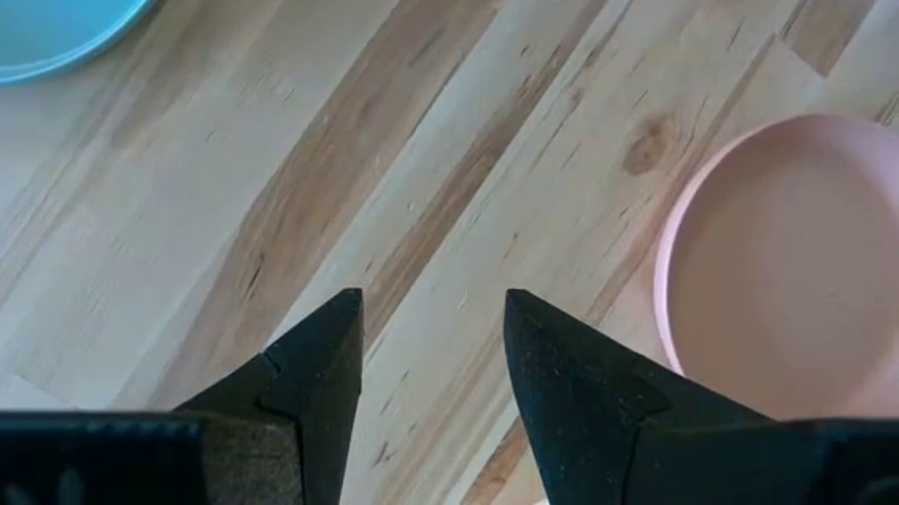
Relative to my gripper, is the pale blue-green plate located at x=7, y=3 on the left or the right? left
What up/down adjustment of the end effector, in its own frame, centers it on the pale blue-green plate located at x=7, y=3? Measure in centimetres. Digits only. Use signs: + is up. 7.0
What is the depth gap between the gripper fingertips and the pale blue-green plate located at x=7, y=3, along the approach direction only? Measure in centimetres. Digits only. 14.9
